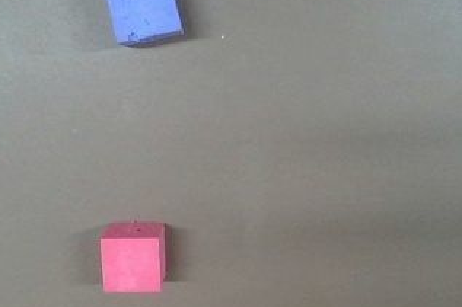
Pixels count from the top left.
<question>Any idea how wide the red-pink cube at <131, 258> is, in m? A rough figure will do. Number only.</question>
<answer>0.07</answer>
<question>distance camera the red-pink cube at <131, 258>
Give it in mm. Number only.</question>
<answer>576</answer>
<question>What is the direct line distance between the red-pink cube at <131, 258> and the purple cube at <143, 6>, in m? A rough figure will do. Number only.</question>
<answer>0.24</answer>
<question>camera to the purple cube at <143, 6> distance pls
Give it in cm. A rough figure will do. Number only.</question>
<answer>52</answer>
